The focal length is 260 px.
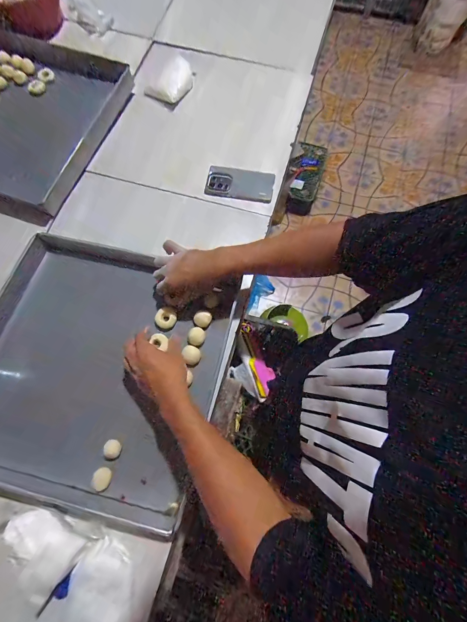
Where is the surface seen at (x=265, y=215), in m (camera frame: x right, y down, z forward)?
(0.077, -0.226, 0.628)

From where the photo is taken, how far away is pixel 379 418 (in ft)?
0.801

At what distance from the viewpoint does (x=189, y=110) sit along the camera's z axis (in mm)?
700

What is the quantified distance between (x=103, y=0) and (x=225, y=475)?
4.918ft

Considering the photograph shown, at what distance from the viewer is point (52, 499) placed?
430 mm

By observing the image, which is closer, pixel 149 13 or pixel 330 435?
pixel 330 435

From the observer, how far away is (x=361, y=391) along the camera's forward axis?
27.4 centimetres

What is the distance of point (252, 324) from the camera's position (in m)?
0.710

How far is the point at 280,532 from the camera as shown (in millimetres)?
324

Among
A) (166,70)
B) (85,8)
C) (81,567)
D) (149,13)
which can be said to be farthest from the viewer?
(149,13)

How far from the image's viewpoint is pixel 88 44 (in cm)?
78.0

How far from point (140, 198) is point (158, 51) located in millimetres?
402

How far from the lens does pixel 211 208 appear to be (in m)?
0.649

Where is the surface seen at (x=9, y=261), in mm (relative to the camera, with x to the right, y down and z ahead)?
(-535, -118, 630)

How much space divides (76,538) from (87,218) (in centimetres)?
66.6

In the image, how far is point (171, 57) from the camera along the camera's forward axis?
693 mm

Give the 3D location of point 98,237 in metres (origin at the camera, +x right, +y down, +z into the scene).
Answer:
(-0.359, -0.196, 0.702)

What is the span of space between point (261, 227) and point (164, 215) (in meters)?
0.253

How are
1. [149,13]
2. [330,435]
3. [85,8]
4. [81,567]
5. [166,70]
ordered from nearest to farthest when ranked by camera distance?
1. [330,435]
2. [81,567]
3. [166,70]
4. [85,8]
5. [149,13]

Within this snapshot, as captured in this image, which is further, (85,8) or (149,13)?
(149,13)

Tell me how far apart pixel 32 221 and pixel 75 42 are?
610 mm

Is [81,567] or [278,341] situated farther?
[278,341]

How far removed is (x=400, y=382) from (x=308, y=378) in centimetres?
15.8
